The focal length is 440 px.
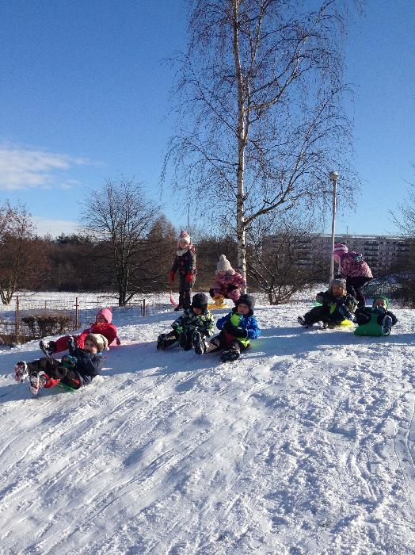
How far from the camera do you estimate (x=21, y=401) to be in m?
5.32

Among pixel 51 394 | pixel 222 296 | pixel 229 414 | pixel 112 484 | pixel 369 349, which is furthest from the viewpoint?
pixel 222 296

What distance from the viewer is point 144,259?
29.2 meters

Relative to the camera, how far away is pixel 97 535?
309 cm

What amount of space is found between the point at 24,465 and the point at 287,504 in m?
2.42

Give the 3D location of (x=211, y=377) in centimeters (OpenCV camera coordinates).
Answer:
(5, 127, 556)

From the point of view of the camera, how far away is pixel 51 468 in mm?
3939

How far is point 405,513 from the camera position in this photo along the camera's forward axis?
3027 mm

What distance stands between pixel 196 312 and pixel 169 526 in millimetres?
3923

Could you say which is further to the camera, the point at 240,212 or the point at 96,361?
the point at 240,212

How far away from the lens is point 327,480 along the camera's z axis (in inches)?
135

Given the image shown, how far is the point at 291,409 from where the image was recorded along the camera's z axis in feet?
15.1

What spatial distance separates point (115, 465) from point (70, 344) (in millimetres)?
2159

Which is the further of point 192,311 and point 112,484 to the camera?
point 192,311

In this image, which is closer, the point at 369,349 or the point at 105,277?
the point at 369,349

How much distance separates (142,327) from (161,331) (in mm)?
731

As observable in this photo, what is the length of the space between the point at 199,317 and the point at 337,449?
3369 mm

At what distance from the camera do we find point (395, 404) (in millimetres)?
4582

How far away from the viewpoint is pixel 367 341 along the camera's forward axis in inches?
269

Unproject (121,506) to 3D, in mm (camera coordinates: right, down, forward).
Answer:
(-657, 1747, 3359)

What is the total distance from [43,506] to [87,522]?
473mm

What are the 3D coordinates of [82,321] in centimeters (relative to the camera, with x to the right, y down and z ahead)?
(-516, 182, 1819)

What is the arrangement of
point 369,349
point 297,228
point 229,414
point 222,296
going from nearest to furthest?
point 229,414
point 369,349
point 222,296
point 297,228
